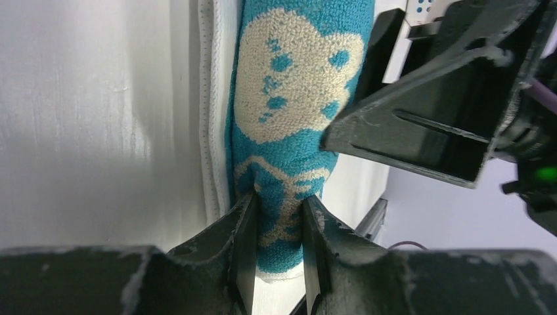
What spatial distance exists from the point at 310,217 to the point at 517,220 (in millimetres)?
775

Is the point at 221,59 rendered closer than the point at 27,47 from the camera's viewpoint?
No

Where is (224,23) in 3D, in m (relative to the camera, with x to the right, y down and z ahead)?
(-0.024, -0.055, 0.115)

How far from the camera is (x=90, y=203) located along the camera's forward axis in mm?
94

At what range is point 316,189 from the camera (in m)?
0.127

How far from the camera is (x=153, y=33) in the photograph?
102mm

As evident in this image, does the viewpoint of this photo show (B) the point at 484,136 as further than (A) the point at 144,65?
Yes

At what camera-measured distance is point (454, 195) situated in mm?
706

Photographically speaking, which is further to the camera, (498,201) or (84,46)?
(498,201)

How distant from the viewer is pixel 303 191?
12.3 cm

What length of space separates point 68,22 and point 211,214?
95mm

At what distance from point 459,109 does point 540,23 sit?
1.77 inches

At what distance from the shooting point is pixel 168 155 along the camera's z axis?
0.118 m

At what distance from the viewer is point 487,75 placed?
0.444ft

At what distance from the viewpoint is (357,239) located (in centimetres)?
8.2

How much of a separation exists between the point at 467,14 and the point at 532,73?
57mm

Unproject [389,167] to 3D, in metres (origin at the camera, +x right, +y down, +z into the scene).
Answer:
(0.274, 0.024, 0.730)

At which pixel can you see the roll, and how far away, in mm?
(289, 98), 111 mm
